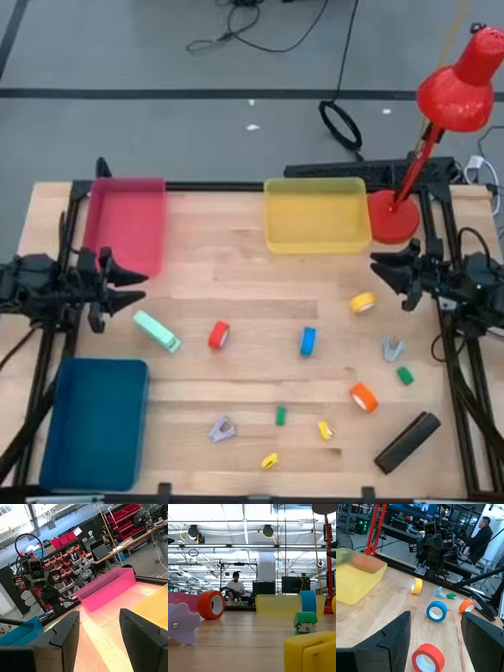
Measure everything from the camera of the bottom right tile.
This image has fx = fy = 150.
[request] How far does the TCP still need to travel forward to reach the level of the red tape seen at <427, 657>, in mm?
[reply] 145 millimeters
